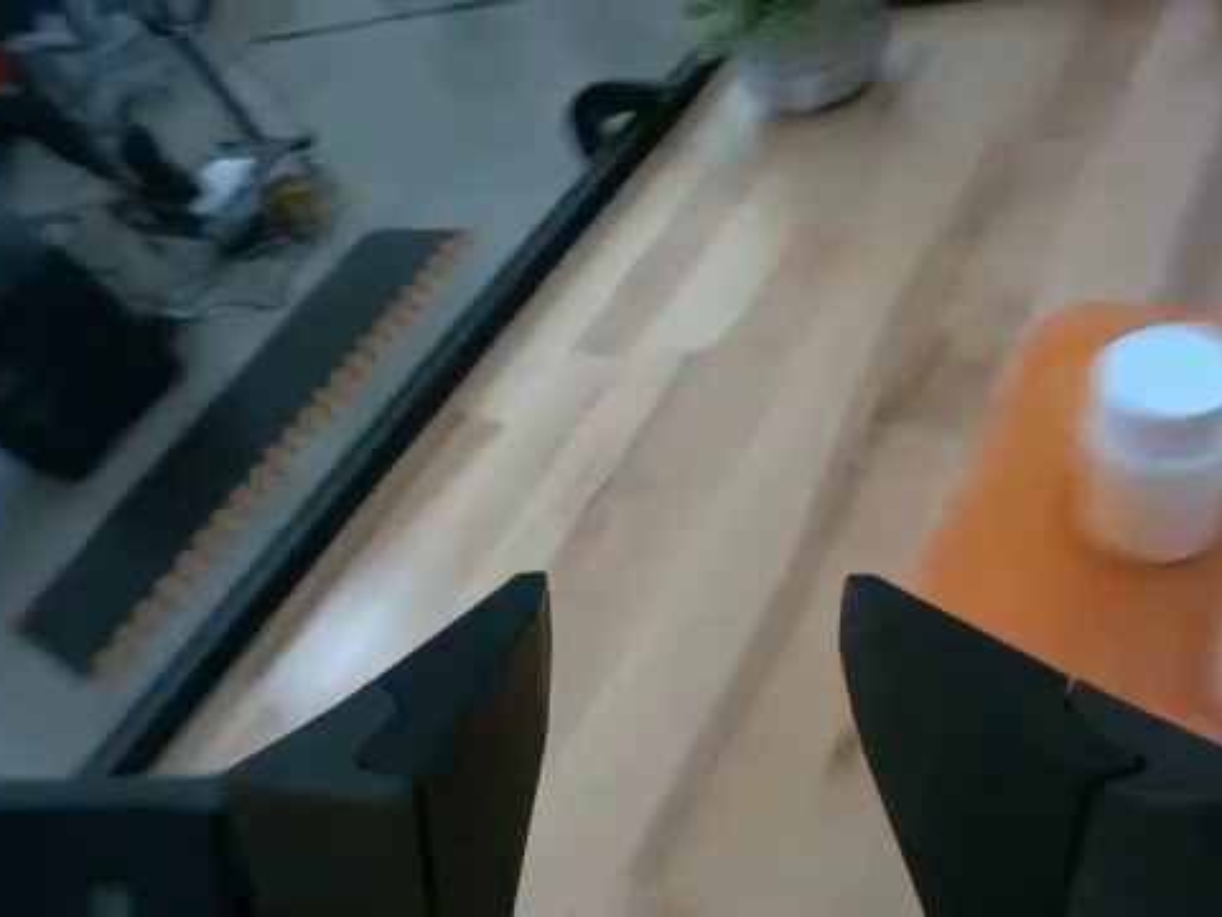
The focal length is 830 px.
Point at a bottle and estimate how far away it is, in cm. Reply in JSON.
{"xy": [1167, 421], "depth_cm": 23.9}
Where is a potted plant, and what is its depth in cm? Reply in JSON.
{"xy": [800, 42], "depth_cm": 49.4}
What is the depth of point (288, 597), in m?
0.437
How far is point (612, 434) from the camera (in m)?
0.435
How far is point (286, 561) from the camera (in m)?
0.436
